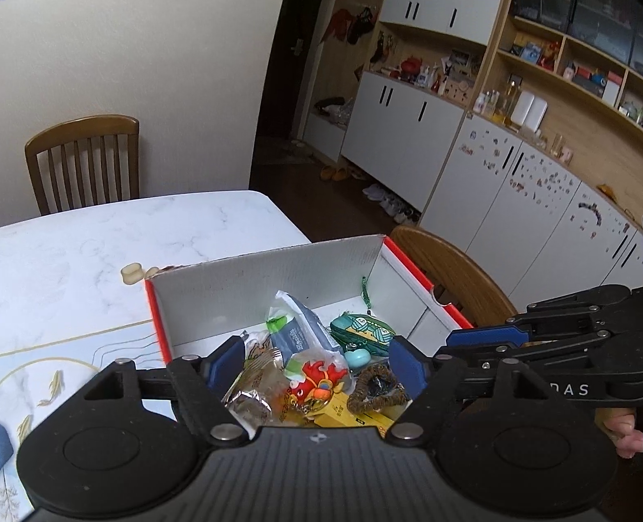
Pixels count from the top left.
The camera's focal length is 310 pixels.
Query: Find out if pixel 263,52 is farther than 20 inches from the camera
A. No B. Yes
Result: B
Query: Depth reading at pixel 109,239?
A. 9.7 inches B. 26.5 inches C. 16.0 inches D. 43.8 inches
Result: C
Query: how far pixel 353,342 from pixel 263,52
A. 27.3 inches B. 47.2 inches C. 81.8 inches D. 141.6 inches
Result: B
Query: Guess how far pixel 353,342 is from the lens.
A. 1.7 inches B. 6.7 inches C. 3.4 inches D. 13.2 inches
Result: D
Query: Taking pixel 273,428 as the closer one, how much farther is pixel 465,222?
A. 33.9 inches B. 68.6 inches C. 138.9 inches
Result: B
